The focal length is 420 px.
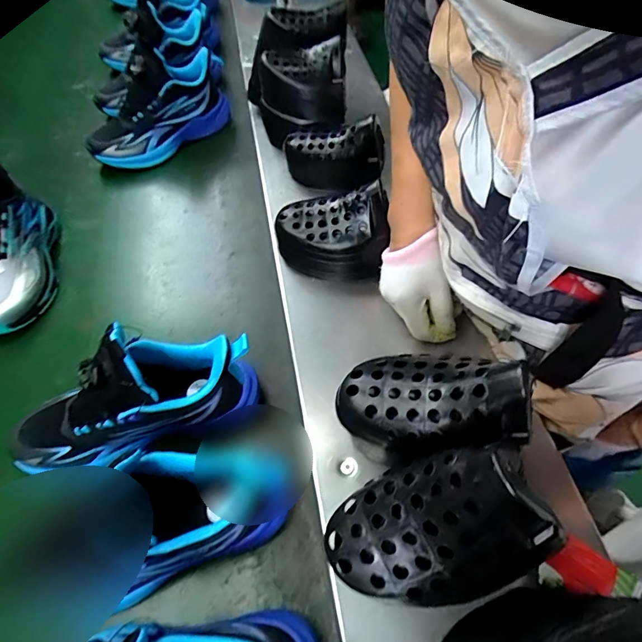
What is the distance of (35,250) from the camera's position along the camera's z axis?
575 millimetres

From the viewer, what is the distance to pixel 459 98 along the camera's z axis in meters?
0.247

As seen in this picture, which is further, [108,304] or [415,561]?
[108,304]

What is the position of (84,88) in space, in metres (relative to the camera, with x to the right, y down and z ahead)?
(-0.488, -0.479, 0.870)

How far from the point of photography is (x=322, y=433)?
433 mm

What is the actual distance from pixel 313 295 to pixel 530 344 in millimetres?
253

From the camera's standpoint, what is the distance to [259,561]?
389 millimetres

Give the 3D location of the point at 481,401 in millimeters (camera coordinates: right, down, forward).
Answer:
(97, 49, 256)

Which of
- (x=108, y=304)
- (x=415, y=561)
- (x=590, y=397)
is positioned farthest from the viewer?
(x=108, y=304)

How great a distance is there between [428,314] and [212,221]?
371 millimetres

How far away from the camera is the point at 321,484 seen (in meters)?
0.406

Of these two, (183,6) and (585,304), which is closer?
(585,304)

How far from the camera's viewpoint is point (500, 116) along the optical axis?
0.713ft

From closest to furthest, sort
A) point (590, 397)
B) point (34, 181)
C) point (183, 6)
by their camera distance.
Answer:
1. point (590, 397)
2. point (34, 181)
3. point (183, 6)

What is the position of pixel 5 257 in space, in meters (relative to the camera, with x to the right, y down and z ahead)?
(-0.407, -0.082, 0.545)

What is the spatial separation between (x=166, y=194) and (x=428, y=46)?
54.8cm

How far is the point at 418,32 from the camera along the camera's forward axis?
251 mm

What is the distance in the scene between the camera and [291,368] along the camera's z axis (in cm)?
48.1

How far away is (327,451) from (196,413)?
0.439 ft

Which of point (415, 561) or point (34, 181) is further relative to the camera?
point (34, 181)

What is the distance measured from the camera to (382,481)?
260mm

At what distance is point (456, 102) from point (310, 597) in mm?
401

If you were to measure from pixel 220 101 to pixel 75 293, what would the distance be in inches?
16.65
